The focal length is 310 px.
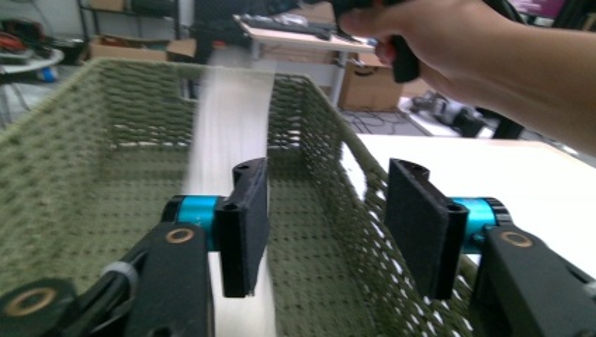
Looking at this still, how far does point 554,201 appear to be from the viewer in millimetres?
474

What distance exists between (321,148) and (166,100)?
21.1 centimetres

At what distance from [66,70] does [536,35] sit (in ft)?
10.336

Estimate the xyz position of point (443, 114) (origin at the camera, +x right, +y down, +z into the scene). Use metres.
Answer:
(1.204, -0.451, 2.522)

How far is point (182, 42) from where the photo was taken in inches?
99.16

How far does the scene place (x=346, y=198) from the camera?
294mm

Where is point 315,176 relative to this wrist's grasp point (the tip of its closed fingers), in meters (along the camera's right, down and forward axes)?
(0.012, 0.002, 0.274)

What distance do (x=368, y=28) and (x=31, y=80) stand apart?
2841mm

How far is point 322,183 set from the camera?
36.3 centimetres

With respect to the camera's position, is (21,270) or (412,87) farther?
(412,87)

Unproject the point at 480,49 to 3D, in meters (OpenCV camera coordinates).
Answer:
(0.117, -0.077, 0.196)

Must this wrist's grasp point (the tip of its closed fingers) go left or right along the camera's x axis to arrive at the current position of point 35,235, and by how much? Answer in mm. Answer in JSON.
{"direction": "left", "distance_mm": 204}

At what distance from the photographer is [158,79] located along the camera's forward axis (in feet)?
1.243

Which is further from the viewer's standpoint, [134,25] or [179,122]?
[134,25]

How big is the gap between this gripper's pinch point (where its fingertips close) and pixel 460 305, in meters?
0.110

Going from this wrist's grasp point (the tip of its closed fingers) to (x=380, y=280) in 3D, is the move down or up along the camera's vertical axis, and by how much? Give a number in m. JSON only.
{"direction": "down", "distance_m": 0.079}

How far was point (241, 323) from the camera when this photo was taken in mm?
232

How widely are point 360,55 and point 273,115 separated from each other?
6.988ft

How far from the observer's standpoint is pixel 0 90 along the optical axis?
1.850 meters

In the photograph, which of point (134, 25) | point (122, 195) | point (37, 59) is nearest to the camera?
point (122, 195)

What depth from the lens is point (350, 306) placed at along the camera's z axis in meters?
0.256

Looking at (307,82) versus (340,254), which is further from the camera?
(307,82)

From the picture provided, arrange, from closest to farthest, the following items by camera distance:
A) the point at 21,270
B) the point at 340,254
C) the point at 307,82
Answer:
the point at 21,270 < the point at 340,254 < the point at 307,82

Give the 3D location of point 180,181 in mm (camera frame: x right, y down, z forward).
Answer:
(-141, 16, 365)

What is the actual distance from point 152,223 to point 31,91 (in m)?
2.342

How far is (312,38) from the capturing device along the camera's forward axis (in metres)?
1.537

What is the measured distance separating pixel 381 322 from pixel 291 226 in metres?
0.129
